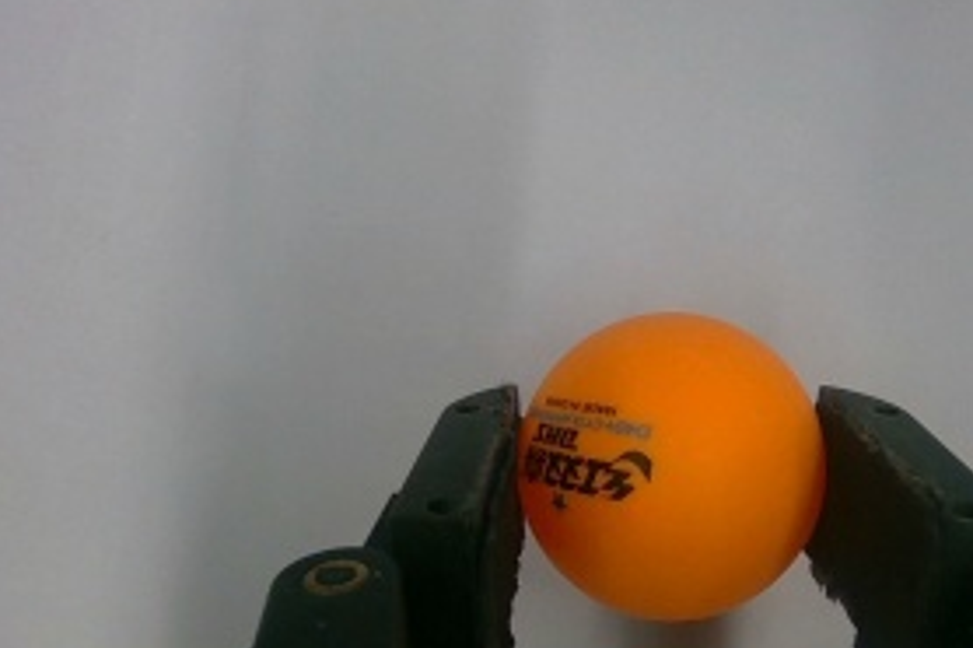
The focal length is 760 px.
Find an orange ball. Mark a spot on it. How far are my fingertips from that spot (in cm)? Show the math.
Where the fingertips would meet: pixel (666, 450), depth ≈ 11.4 cm
Orange ball: pixel (670, 464), depth ≈ 7.4 cm
Forward = object depth - fingertip depth = 7.4 - 11.4 = -4.0 cm
Right of the fingertips ≈ -0.3 cm
Down from the fingertips ≈ -0.1 cm
Straight-line distance = sqrt(forward^2 + right^2 + down^2) = sqrt((-4.0)^2 + (-0.3)^2 + (-0.1)^2) = 4.0 cm
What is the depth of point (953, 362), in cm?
14.1
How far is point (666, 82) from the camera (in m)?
0.152
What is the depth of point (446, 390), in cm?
14.9
